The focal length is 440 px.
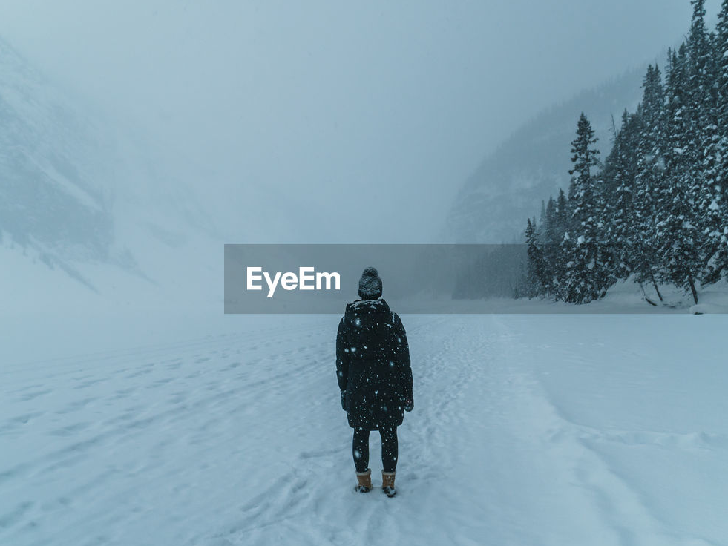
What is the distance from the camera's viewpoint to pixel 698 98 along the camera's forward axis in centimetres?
3382

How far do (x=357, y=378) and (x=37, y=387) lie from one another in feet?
24.3

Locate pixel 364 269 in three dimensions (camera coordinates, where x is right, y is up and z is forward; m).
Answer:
(0.01, 0.03, 4.98)

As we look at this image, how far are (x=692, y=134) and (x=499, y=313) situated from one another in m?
23.6

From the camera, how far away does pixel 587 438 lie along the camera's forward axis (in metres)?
5.60

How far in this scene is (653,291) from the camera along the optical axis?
38.9 meters

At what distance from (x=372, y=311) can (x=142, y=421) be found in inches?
177

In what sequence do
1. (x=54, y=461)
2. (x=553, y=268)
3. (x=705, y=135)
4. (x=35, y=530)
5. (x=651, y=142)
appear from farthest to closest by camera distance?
(x=553, y=268)
(x=651, y=142)
(x=705, y=135)
(x=54, y=461)
(x=35, y=530)

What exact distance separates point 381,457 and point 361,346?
189 cm

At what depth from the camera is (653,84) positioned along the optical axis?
4717cm

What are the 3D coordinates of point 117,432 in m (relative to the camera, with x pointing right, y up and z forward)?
(-3.50, -2.28, 6.20)

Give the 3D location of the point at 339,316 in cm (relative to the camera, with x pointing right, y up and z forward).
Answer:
(-229, -414, 4099)

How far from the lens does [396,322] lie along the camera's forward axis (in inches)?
190

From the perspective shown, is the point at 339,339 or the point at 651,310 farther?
the point at 651,310

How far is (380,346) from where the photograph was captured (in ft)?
15.3

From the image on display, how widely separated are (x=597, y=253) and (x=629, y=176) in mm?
9672

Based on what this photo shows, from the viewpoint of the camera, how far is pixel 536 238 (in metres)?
59.2

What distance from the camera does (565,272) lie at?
4915 cm

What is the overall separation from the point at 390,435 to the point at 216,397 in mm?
4980

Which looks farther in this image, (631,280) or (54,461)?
(631,280)

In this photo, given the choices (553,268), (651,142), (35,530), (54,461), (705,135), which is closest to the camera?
(35,530)

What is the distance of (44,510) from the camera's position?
13.0 feet

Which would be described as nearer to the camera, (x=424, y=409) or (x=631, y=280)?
(x=424, y=409)
